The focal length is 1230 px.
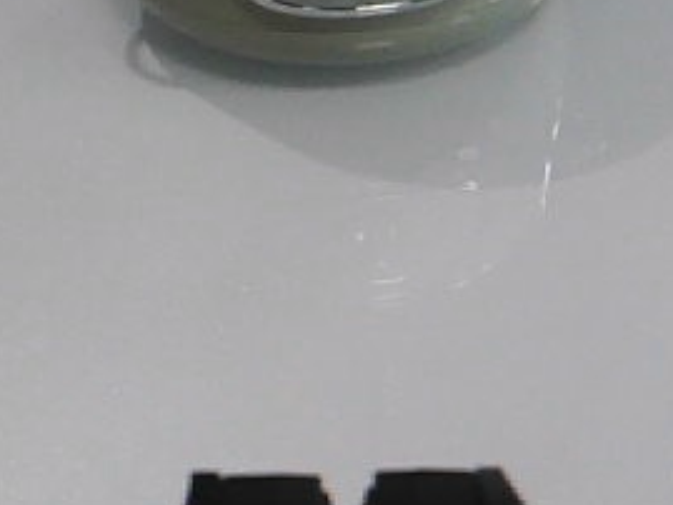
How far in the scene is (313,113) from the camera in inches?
22.77

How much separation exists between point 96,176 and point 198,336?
0.12 meters

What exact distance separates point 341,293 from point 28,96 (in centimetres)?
21.5

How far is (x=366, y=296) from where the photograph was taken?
47.6 centimetres

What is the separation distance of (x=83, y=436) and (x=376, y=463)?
4.08 inches

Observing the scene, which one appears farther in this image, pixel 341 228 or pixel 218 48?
pixel 218 48

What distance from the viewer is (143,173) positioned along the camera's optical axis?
0.55m

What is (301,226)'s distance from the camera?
51.2cm

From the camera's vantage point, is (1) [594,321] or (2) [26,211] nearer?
(1) [594,321]

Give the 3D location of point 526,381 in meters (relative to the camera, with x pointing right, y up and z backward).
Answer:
(0.067, -0.046, -0.437)

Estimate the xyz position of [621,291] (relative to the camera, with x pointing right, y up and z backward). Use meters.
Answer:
(0.109, -0.015, -0.472)

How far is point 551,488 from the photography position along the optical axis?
40.1cm

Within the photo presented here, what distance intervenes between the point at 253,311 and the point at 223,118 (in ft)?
0.45

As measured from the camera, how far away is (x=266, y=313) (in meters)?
0.47

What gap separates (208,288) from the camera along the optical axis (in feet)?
1.59

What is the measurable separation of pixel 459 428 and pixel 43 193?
0.22 meters

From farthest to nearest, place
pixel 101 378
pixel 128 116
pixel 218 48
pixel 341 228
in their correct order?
pixel 218 48 > pixel 128 116 > pixel 341 228 > pixel 101 378

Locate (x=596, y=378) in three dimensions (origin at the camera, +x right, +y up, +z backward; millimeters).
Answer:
(92, -45, -438)

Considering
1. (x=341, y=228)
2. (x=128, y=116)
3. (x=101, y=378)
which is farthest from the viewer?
(x=128, y=116)

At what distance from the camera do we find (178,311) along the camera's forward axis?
476 millimetres

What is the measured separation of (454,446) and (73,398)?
0.14m

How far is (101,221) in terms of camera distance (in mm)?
522
